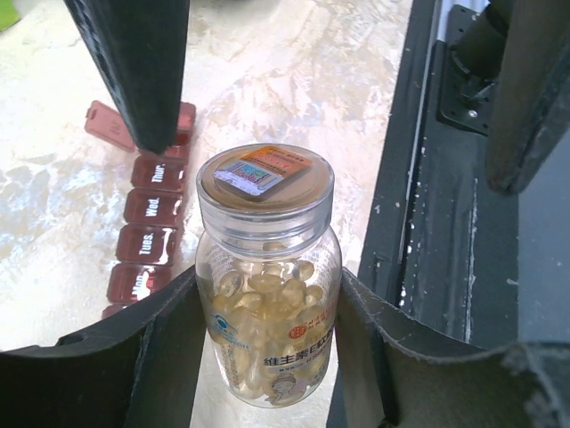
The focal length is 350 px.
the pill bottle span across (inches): 1.8
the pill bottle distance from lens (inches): 3.7
